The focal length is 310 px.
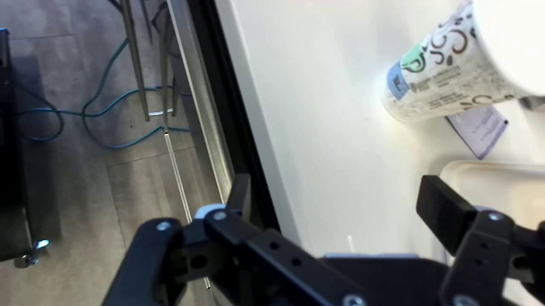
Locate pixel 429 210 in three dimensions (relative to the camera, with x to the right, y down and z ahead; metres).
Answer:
(0.073, 0.027, 0.149)

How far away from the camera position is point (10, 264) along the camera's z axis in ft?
2.836

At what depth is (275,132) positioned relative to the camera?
0.258m

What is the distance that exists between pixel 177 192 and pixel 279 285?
1015mm

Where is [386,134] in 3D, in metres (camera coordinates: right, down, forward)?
(0.105, -0.019, 0.293)

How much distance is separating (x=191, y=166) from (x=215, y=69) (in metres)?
0.790

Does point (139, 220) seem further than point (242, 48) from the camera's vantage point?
Yes

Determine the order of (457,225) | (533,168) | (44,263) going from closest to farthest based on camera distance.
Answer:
(457,225) → (533,168) → (44,263)

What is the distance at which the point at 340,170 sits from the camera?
27.0cm

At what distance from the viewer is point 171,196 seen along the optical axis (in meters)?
1.029

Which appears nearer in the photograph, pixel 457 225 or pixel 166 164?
pixel 457 225

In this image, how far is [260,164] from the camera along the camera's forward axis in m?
0.284

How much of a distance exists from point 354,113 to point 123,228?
2.991 ft

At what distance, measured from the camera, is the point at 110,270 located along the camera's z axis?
939 mm

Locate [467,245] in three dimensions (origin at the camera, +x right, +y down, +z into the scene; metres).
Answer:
(0.057, 0.027, 0.092)

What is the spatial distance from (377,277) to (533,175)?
23.6cm

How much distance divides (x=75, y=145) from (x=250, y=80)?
3.000 feet

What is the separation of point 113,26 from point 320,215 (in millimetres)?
1107

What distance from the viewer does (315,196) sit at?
0.258m

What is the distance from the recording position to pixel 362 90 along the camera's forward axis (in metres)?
0.294

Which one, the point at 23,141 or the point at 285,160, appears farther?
the point at 23,141

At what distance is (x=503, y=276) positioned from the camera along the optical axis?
81 mm

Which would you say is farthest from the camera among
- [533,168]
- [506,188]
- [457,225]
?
[533,168]
